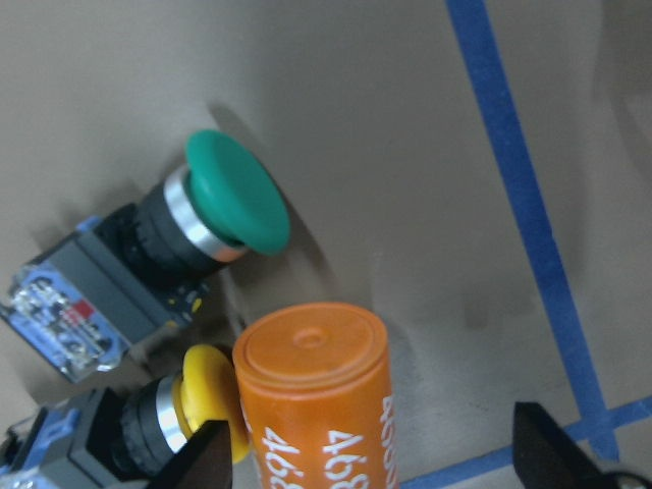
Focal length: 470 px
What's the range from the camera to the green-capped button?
Roughly 121 millimeters
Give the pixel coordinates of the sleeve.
No sleeve in this image
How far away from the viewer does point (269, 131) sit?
Roughly 145 millimeters
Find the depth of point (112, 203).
Roughly 153 millimeters
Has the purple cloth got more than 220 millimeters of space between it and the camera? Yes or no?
Not visible
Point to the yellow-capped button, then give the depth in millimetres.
(208, 402), 141 millimeters
